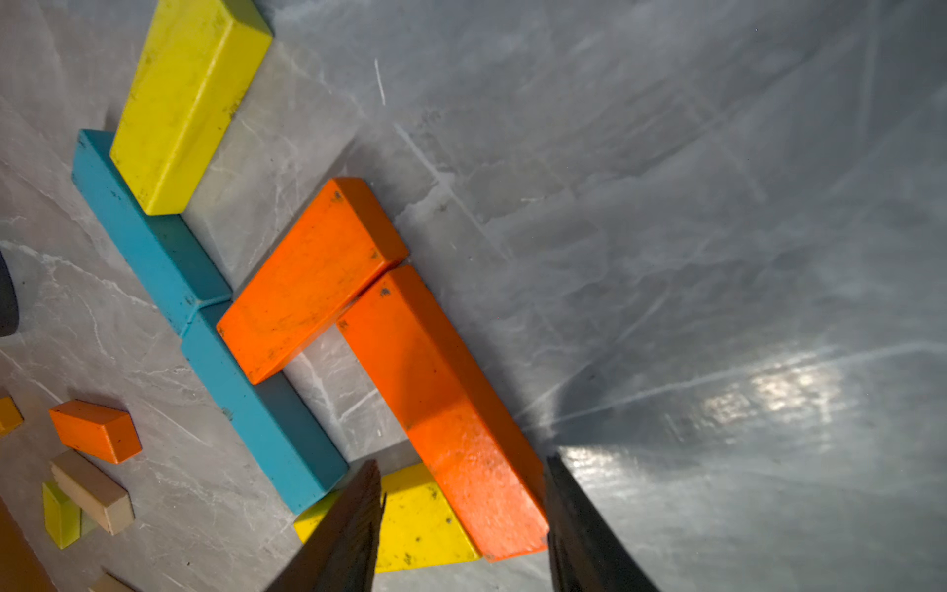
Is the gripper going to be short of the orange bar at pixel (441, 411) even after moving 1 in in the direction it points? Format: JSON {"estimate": false}
